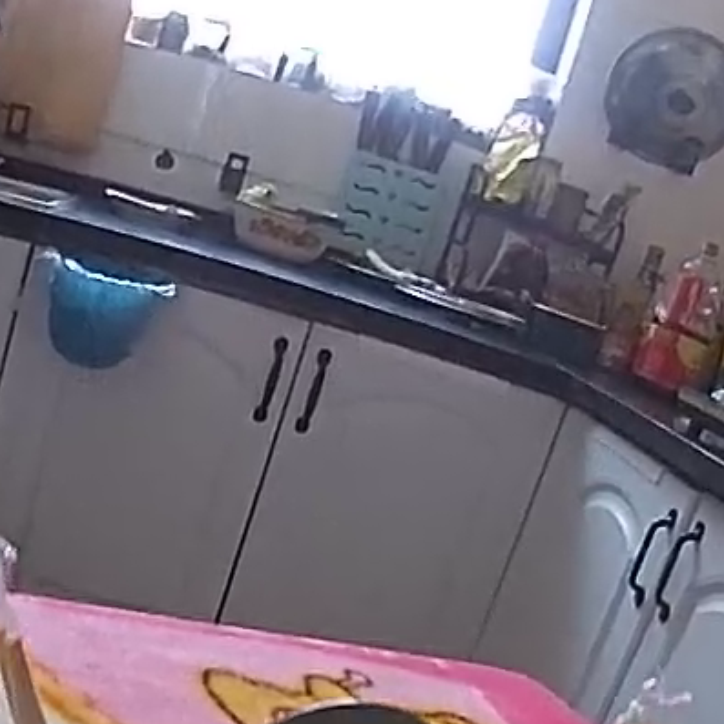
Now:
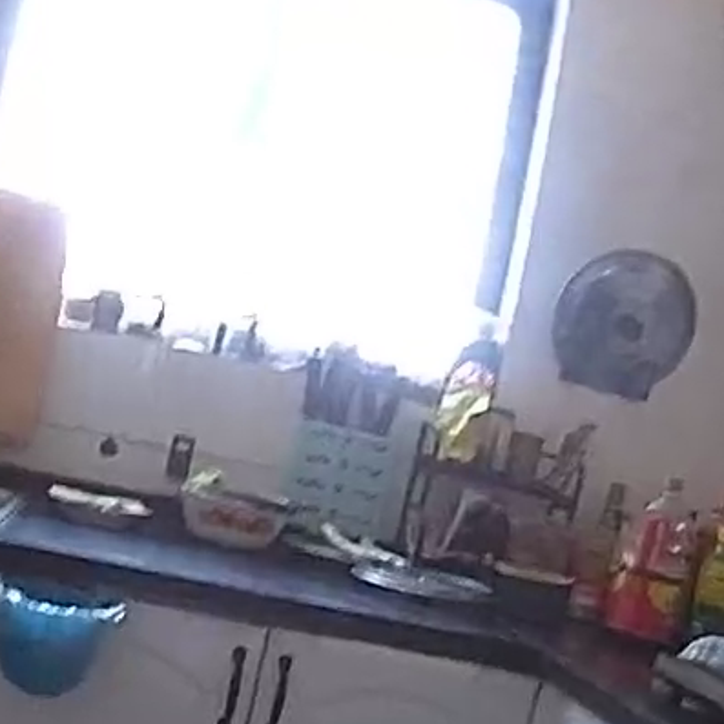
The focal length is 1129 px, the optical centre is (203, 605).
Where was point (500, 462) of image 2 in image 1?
[544, 210]
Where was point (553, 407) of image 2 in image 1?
[600, 167]
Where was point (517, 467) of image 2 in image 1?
[559, 217]
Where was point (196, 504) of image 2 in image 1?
[246, 214]
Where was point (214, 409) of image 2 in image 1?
[270, 133]
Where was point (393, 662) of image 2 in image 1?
[427, 369]
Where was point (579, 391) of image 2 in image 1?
[626, 156]
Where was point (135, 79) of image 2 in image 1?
out of view
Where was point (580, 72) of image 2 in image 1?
out of view
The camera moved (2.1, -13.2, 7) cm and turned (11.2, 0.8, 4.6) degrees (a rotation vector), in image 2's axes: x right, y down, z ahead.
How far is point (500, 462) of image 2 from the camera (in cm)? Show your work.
Match in image 1: (544, 210)
Lens distortion: too large to triangulate
Depth by eye ≈ 202.1 cm
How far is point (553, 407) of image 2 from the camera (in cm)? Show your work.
Match in image 1: (600, 167)
Lens distortion: too large to triangulate
Depth by eye ≈ 208.1 cm
